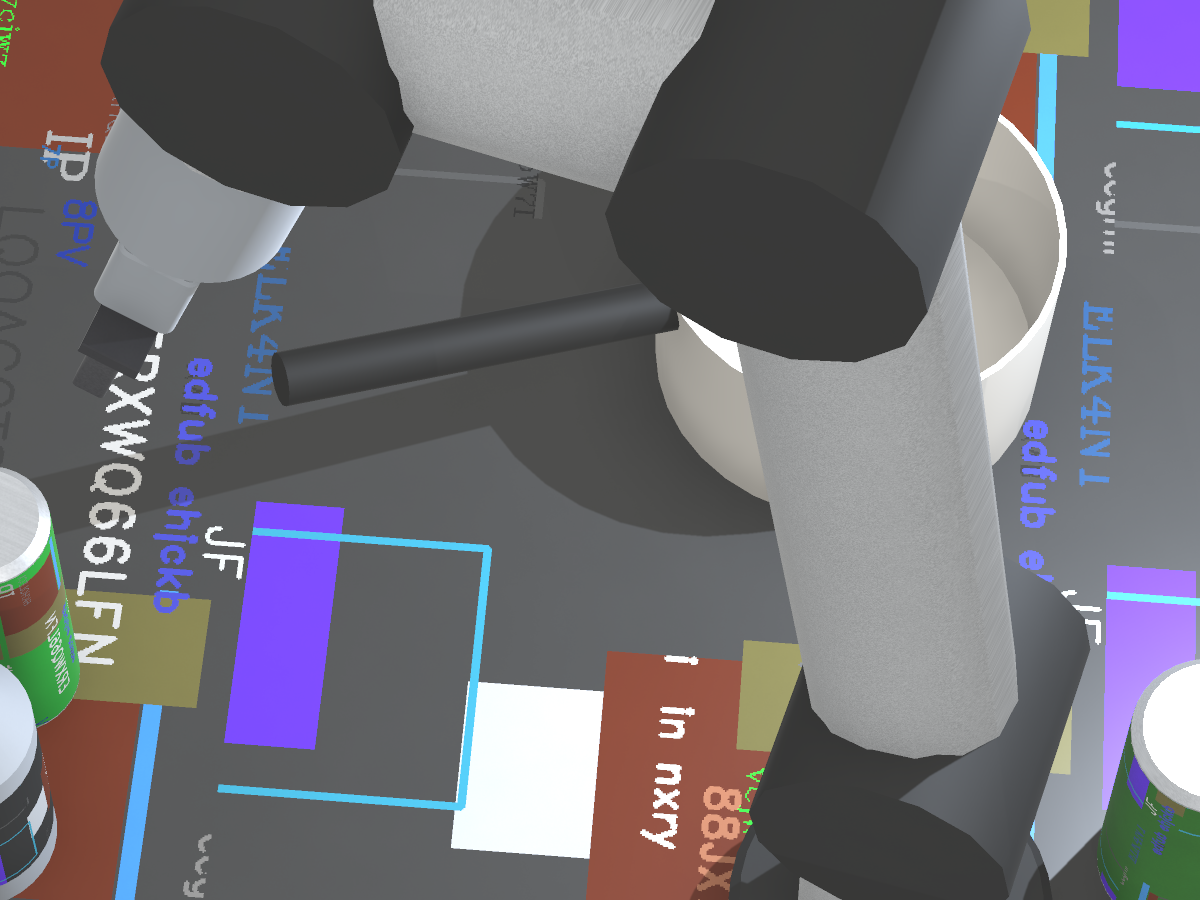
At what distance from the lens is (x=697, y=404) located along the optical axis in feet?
5.900

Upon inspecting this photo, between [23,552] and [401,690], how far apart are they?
195mm

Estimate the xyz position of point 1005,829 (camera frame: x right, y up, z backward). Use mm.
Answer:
(143, -134, -1518)

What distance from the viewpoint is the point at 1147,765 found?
1.629 metres

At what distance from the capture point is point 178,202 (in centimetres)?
138.7

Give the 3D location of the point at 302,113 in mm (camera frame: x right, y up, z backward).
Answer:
(-89, 101, -1295)

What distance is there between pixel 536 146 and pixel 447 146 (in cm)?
64.0

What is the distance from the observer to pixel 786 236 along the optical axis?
122.2 cm

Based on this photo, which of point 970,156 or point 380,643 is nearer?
point 970,156

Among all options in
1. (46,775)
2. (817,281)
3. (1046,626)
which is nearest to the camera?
(817,281)

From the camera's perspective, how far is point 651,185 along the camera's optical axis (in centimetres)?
122.4

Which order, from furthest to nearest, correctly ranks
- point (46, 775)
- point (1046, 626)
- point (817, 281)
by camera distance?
point (46, 775) > point (1046, 626) > point (817, 281)

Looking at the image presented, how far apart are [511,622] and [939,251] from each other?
1.936 feet

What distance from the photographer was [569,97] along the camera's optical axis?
1.256 m

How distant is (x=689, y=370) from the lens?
1.784m

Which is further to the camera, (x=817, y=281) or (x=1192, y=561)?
(x=1192, y=561)

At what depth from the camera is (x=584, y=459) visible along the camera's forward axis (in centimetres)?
183.0

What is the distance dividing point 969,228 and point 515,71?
645 mm

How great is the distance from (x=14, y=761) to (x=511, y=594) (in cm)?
24.7

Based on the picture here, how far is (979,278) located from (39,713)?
45.0 centimetres

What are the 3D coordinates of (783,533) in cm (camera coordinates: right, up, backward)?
(6.1, -2.8, -142.2)

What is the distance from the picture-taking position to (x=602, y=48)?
125.0cm
